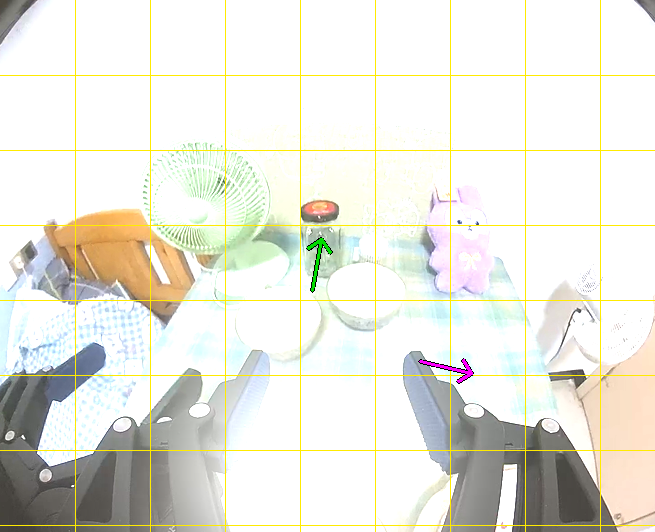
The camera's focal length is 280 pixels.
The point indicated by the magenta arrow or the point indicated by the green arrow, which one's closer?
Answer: The point indicated by the magenta arrow
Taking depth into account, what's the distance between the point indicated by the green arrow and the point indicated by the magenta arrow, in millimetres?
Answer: 340 mm
